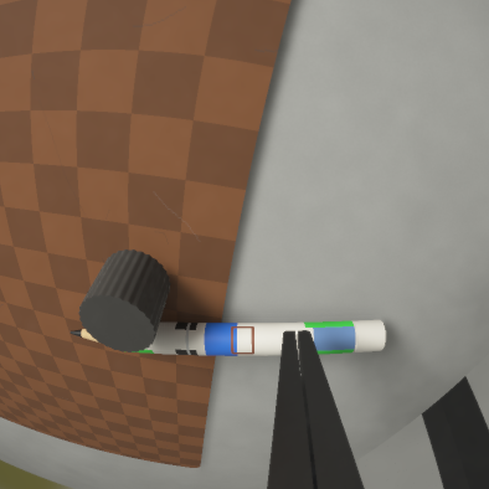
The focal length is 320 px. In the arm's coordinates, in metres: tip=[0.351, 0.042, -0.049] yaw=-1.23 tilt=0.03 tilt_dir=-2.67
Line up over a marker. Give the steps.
Marker: at (261, 338)
Going straight down, the gripper lands at: (290, 282)
Offset right in the picture ~ -0.012 m
Offset up in the picture ~ -0.018 m
Picture right, in the arm's axes = (cos(yaw), sin(yaw)) = (cos(-1.23), sin(-1.23)) = (0.334, -0.942)
Picture up, in the arm's axes = (-sin(yaw), cos(yaw)) = (0.942, 0.334)
Move = offset right * picture right + offset up * picture up = -0.012 * (0.334, -0.942) + (-0.018) * (0.942, 0.334) = (-0.021, 0.005) m
New position = tip + move = (0.351, 0.042) + (-0.021, 0.005) = (0.330, 0.047) m
Length of the move = sqrt((-0.021)**2 + 0.005**2) = 0.022 m
Already lined up (within 0.02 m)? 0.022 >= 0.02, so no
